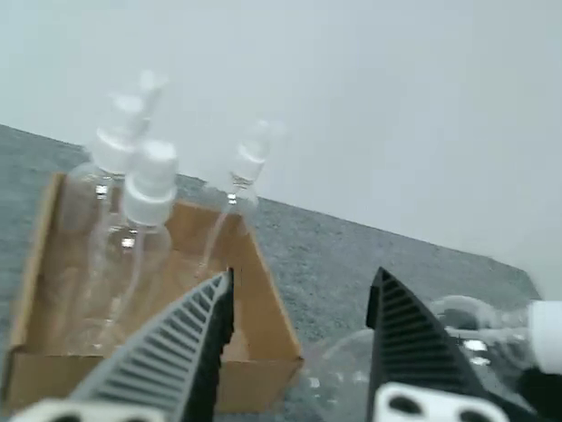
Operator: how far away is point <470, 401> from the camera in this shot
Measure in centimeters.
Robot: 7 cm
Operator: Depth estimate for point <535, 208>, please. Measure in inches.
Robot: 27 in
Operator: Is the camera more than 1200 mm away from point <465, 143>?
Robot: no
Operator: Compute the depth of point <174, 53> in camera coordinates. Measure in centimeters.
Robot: 41 cm
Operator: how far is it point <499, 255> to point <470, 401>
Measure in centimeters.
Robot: 76 cm
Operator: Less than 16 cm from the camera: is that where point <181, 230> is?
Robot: no
